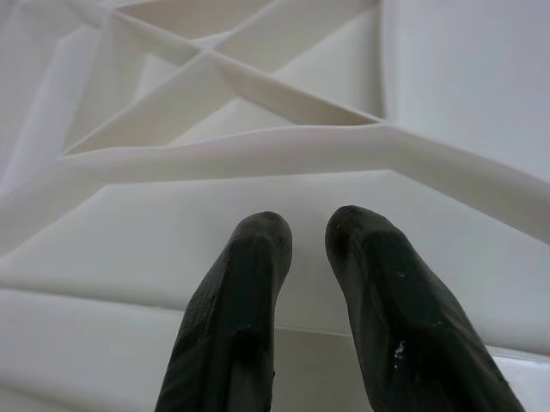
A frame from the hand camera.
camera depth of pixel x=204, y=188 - 14.4 centimetres
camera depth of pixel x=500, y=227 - 10.5 centimetres
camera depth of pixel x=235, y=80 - 14.2 centimetres
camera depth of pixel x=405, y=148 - 11.7 centimetres
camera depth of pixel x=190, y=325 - 6.3 centimetres
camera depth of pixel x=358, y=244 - 7.7 centimetres
